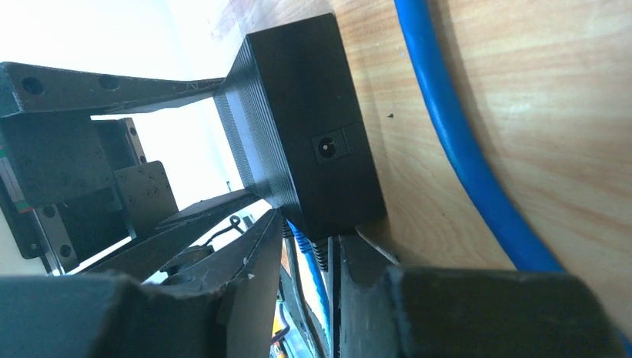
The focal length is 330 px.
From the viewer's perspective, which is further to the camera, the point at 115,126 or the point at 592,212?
the point at 115,126

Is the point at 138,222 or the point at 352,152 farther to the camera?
the point at 138,222

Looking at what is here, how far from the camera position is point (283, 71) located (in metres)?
0.100

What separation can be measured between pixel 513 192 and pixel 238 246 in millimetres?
71

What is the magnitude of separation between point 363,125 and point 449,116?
4.3 centimetres

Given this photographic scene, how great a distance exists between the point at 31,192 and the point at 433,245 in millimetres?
165

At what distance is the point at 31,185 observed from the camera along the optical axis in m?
0.142

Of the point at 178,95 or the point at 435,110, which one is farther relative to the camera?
the point at 178,95

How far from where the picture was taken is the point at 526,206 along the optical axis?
0.061 metres

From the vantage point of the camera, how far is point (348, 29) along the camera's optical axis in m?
0.095

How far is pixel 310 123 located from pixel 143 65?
2.287ft

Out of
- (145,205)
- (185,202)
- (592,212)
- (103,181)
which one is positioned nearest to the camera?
(592,212)

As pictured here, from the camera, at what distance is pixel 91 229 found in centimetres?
18.2

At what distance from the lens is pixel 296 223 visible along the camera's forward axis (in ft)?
0.397

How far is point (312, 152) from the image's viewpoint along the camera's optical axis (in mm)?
106

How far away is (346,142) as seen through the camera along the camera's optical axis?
10.7 centimetres

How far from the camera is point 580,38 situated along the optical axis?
44mm

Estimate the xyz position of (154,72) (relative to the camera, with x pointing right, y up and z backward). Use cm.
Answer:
(-33.5, 22.0, -67.7)

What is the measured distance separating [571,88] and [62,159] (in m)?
0.195

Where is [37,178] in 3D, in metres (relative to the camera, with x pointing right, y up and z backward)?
(-0.124, 0.000, -0.145)

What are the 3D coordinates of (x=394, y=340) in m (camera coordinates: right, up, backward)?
(0.008, -0.016, -0.033)

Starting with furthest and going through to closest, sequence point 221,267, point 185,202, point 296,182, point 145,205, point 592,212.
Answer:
point 185,202, point 145,205, point 296,182, point 221,267, point 592,212

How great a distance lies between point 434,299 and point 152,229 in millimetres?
211
